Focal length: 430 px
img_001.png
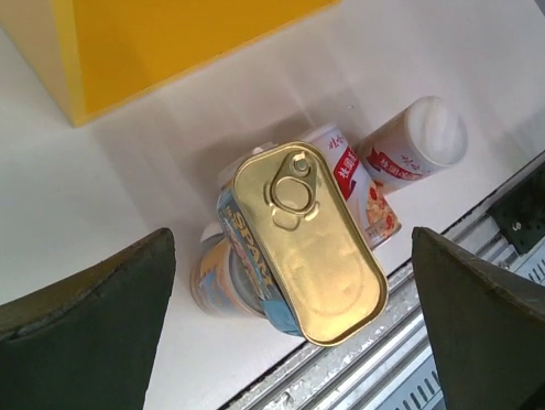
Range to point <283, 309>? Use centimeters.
21.6 centimeters
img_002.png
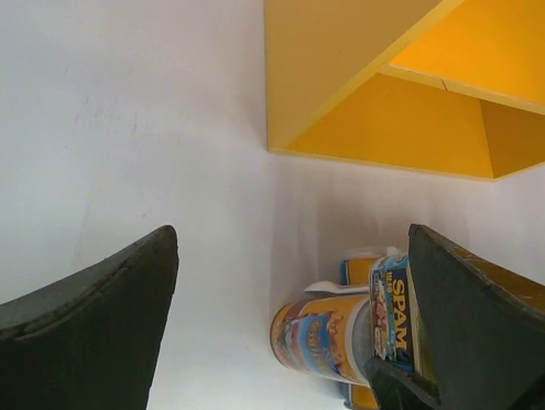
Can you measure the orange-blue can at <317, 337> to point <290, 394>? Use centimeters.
11.1 centimeters
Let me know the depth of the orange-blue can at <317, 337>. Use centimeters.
32.8 centimeters
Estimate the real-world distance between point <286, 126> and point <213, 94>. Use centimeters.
9.2 centimeters
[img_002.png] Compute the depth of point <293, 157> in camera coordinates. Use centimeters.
46.8 centimeters
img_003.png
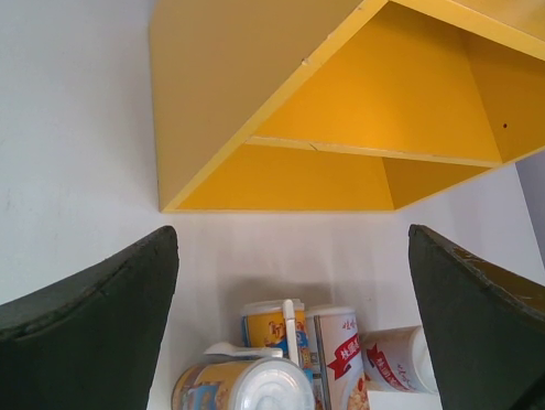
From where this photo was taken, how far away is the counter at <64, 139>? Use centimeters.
43.5 centimeters
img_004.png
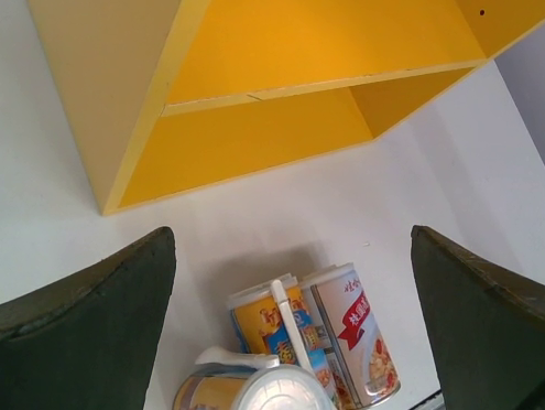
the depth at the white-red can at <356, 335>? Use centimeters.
38.1 centimeters
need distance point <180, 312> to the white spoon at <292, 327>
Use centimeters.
10.4 centimeters
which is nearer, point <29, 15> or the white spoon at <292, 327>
the white spoon at <292, 327>
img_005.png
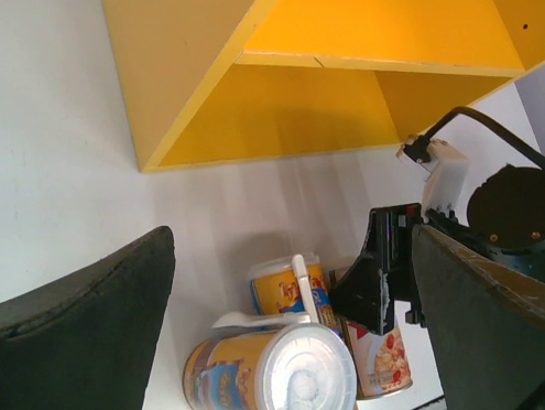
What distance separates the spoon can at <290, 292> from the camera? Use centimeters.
35.3 centimeters
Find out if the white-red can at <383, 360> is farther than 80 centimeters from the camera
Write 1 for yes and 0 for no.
0
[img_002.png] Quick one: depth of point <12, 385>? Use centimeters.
6.9 centimeters
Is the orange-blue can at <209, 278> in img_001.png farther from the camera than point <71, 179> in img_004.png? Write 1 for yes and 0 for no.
0
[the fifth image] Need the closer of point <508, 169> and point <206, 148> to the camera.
point <508, 169>
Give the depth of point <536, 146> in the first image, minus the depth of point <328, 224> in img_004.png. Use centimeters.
9.6 centimeters
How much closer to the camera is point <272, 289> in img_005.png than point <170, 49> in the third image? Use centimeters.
8.5 centimeters
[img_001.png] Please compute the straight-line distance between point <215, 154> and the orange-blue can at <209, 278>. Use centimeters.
14.8 centimeters
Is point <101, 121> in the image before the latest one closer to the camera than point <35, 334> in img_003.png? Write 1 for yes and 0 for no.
0
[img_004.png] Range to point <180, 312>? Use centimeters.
38.6 centimeters
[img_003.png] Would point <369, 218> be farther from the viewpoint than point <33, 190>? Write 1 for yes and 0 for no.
1
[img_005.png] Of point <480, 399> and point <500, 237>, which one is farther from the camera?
point <500, 237>
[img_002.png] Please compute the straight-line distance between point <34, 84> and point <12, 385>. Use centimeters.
38.0 centimeters
